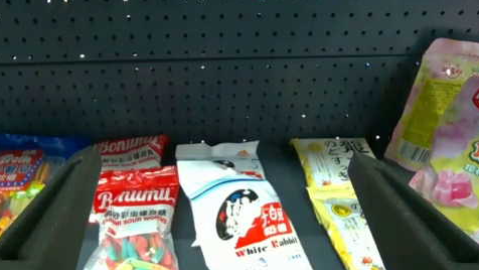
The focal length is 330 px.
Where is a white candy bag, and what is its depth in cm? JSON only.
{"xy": [258, 264], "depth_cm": 39.2}
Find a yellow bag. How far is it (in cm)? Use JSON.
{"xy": [336, 206], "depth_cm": 47.6}
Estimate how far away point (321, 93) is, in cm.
52.5
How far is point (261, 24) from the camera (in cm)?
44.7
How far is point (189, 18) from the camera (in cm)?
44.1
